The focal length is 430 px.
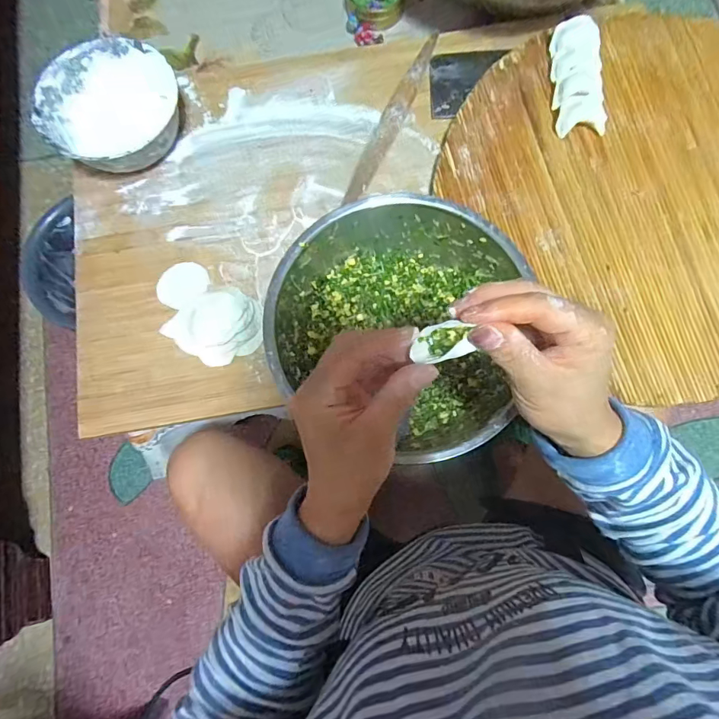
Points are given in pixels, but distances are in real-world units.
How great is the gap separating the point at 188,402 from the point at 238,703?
0.925ft

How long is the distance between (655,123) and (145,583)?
3.789ft

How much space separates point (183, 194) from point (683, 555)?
0.604m

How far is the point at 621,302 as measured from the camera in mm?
470

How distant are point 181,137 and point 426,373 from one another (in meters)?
0.488

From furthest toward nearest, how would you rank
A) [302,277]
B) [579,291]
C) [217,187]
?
[217,187]
[579,291]
[302,277]

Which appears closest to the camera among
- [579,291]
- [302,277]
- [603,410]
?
[603,410]

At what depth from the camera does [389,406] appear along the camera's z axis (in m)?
0.254

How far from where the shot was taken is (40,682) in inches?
34.05

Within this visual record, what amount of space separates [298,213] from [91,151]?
27.7 centimetres

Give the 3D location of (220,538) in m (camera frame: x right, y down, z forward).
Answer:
(-0.160, 0.205, 0.493)

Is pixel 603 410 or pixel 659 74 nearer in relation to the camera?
pixel 603 410

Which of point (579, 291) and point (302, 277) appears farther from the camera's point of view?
point (579, 291)

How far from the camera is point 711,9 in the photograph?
3.938 feet

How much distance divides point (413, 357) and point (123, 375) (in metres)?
0.363

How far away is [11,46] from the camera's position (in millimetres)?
1154

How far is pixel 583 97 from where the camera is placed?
490 mm

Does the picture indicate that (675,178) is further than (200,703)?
Yes

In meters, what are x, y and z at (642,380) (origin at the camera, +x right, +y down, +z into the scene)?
(0.300, 0.022, 0.455)

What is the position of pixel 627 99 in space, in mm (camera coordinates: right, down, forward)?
(313, -303, 501)

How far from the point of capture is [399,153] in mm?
530

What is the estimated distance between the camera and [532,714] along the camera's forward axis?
0.666 ft

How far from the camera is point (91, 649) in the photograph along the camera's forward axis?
2.862 ft
